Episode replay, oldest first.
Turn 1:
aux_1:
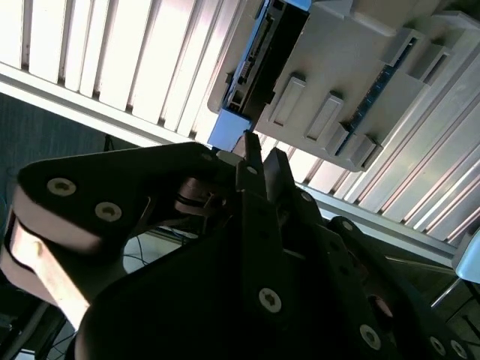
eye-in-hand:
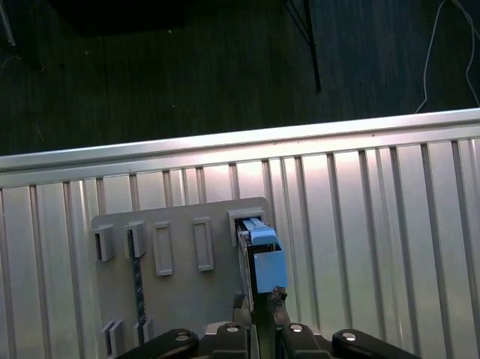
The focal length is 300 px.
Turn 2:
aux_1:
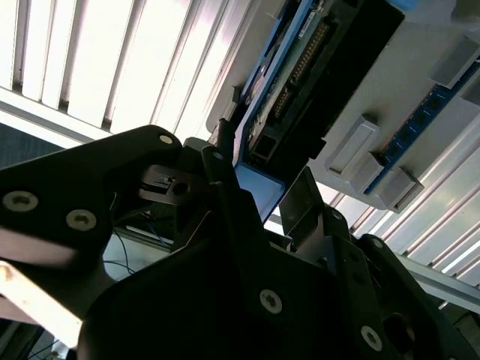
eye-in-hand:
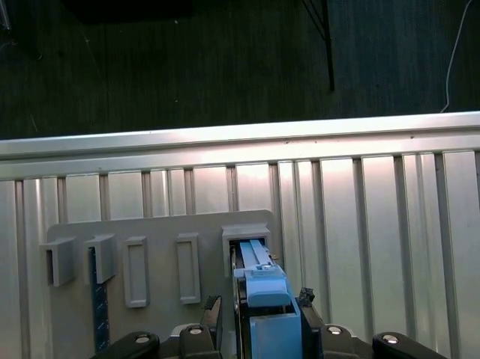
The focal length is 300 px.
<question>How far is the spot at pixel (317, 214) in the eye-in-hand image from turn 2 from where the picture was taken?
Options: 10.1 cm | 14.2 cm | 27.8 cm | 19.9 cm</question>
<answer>27.8 cm</answer>
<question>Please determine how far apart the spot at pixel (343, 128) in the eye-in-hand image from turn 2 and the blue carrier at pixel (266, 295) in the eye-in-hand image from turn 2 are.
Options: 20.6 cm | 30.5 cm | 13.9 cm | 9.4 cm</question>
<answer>20.6 cm</answer>
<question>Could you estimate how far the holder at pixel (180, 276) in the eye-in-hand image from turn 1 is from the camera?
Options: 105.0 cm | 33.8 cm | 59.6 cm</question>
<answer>33.8 cm</answer>
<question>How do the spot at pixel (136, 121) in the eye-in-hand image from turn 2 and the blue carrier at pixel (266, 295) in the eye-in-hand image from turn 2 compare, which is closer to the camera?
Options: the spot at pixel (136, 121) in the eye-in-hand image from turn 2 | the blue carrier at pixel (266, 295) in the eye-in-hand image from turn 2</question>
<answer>the blue carrier at pixel (266, 295) in the eye-in-hand image from turn 2</answer>
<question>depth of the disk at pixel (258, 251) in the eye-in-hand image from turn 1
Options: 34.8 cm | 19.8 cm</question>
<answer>19.8 cm</answer>
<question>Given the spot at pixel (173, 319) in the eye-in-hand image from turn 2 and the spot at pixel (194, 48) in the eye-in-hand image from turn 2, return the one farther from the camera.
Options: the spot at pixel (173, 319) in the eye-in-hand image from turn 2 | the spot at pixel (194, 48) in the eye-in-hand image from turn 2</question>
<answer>the spot at pixel (194, 48) in the eye-in-hand image from turn 2</answer>
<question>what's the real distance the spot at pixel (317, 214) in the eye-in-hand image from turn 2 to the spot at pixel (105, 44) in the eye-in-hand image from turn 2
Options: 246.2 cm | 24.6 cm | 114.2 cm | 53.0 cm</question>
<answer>114.2 cm</answer>
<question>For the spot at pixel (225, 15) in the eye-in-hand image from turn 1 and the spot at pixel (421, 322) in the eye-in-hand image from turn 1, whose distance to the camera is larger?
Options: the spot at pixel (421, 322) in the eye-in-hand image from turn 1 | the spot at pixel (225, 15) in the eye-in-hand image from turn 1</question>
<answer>the spot at pixel (225, 15) in the eye-in-hand image from turn 1</answer>
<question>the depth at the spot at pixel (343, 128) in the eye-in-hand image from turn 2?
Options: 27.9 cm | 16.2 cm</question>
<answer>27.9 cm</answer>
